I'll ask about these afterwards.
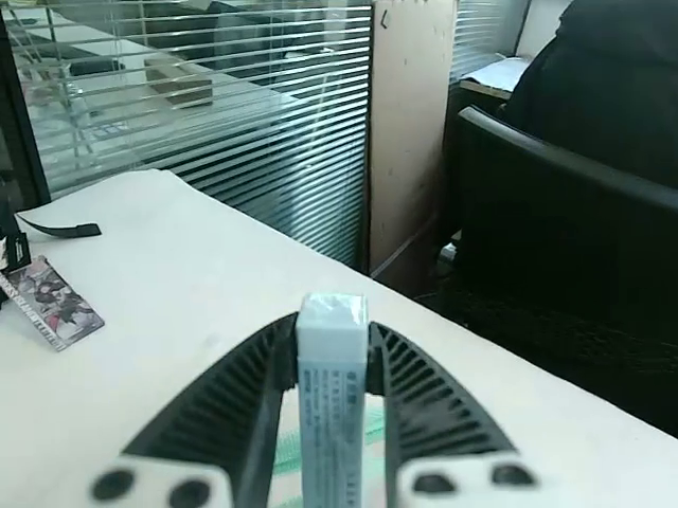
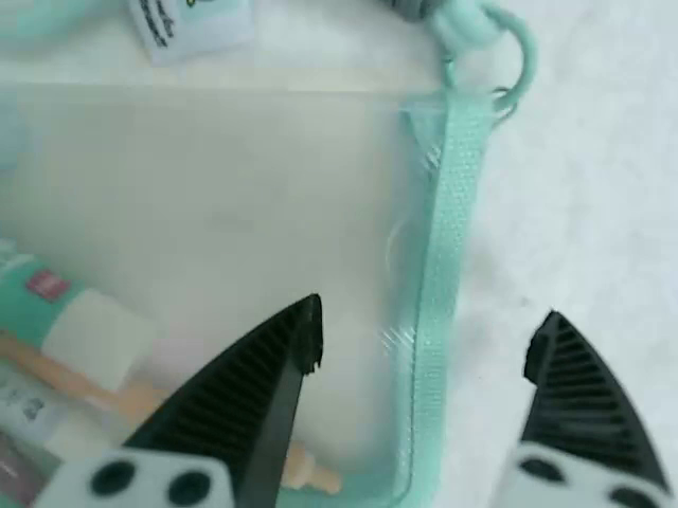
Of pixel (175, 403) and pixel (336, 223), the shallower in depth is pixel (175, 403).
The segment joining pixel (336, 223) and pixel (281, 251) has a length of 23 millimetres.
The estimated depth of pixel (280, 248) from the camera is 174 millimetres.
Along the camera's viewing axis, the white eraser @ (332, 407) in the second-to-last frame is 123 millimetres out.
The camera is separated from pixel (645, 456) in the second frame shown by 79 millimetres.
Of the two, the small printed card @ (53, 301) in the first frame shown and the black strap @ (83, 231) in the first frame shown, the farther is the black strap.
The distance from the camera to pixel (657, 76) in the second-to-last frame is 595 millimetres.
